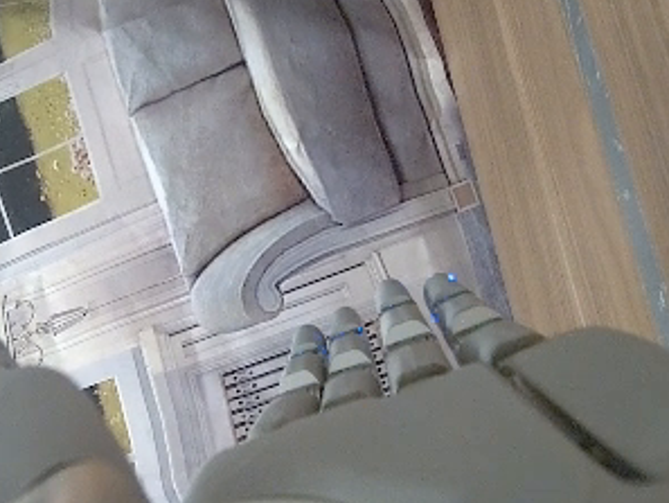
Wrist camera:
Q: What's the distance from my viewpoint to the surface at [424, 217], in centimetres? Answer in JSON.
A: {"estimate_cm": 56.8}
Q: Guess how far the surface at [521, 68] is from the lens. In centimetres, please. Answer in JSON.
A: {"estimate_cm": 38.0}
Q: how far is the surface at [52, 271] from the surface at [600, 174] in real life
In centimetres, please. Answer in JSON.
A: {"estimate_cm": 57.0}
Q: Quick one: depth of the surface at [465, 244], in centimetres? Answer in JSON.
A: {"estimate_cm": 56.2}
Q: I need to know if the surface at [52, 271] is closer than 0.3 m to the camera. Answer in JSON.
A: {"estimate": false}
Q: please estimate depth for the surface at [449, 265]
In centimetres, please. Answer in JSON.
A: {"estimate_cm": 56.0}
